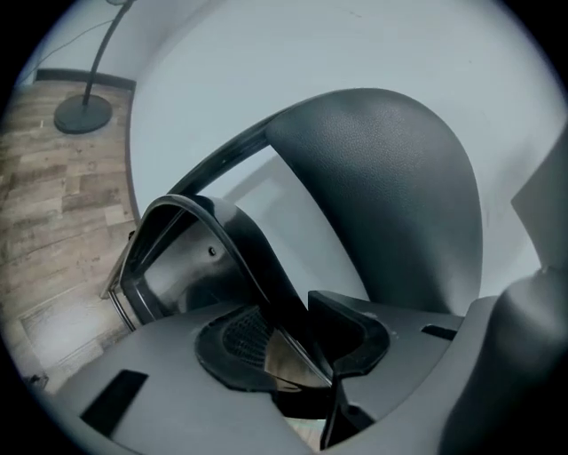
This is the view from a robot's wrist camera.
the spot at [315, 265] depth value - 0.18 m
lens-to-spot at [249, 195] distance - 0.19 m
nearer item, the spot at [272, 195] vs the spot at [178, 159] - the spot at [272, 195]
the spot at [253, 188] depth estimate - 0.19 m
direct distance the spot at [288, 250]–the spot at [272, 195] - 0.08 m
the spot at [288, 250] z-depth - 0.19 m
